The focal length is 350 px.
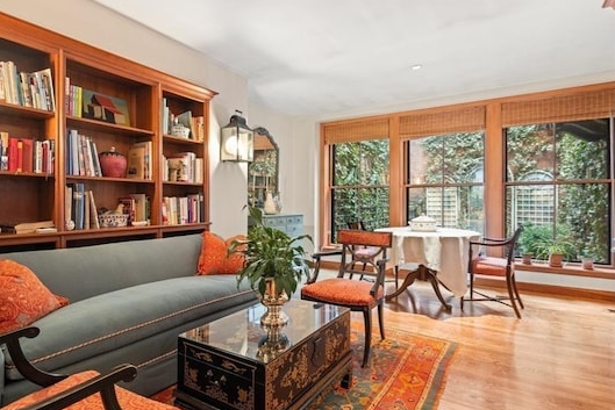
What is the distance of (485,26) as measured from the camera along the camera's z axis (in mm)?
2917

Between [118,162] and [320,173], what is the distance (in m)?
3.56

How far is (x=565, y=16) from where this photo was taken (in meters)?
2.76

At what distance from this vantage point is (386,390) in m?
2.08

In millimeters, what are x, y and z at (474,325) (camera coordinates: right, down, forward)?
(1511, 1092, 3161)

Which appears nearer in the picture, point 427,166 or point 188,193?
point 188,193

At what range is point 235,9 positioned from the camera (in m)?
2.74

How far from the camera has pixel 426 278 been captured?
3.89m

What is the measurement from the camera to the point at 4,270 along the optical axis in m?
1.88

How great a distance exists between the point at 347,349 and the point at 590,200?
3.83 m

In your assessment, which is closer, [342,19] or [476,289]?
[342,19]

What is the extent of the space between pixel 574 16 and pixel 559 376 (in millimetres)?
2700

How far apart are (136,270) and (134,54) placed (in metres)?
1.81

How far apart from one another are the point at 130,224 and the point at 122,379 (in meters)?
2.20

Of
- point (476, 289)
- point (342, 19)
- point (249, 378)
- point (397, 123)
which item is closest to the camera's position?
point (249, 378)

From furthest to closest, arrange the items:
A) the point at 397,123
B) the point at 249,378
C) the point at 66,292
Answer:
the point at 397,123 > the point at 66,292 > the point at 249,378

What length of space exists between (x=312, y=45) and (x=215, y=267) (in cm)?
222

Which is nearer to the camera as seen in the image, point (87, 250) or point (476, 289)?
point (87, 250)

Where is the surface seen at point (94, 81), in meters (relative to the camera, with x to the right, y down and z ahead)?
(-1.74, -1.01, 2.94)

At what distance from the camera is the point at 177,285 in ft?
8.18

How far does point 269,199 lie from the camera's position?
16.5ft

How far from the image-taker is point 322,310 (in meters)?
2.15

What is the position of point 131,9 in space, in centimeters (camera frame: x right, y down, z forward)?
(-137, -153, 279)
